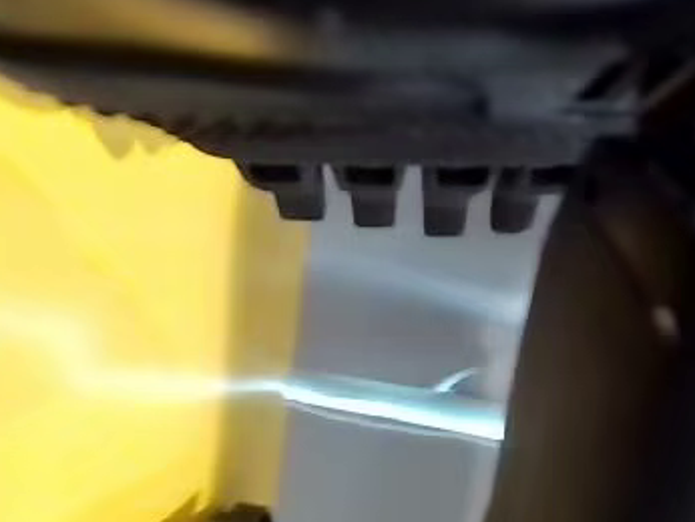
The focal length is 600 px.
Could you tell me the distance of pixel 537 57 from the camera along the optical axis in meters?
0.050

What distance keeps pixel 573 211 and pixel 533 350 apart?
16 millimetres

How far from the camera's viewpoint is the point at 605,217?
0.164 ft

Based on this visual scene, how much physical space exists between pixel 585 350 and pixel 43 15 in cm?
5.4

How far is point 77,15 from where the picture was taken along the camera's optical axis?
5.3cm

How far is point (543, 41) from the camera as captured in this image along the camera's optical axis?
0.048 m

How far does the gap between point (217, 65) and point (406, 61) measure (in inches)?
0.66

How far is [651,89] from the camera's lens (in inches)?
2.05

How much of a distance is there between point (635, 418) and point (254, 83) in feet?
0.146

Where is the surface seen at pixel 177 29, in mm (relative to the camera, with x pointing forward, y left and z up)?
(52, 14, 19)

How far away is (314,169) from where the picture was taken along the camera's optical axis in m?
0.101

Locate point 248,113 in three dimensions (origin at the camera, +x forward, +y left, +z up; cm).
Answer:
(6.8, 1.1, 1.6)

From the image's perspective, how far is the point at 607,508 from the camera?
0.158 feet

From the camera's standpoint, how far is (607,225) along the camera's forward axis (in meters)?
0.049

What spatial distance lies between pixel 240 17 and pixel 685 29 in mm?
36

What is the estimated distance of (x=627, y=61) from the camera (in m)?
0.049

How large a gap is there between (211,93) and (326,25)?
0.017m

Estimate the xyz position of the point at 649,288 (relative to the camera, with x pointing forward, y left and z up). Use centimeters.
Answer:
(4.4, -2.4, -0.2)
